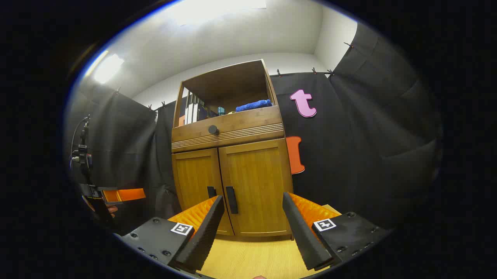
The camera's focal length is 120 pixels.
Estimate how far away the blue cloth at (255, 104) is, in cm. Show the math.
True span ≈ 18.3 cm
Edges: (235, 108), (271, 102)
Span in the image = √((271 - 235)² + (108 - 102)²) = 36 px
Depth = focal length × true span / span in the image = 120 × 18.3 / 36 = 61.0 cm
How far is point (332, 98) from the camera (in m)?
0.907
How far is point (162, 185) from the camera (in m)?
1.000
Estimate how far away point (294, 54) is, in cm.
165.9
